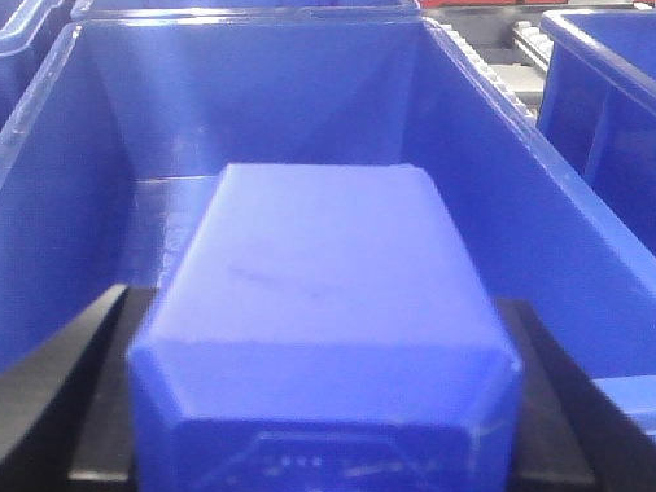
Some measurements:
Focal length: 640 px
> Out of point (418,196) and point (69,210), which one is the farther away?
point (69,210)
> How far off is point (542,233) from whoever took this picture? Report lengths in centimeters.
39.6
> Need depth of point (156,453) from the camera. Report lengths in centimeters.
6.7
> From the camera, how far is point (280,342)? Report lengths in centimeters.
7.0
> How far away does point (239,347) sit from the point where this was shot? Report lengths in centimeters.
6.9
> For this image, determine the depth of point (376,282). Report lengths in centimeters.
8.1
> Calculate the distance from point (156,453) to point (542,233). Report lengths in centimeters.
36.1
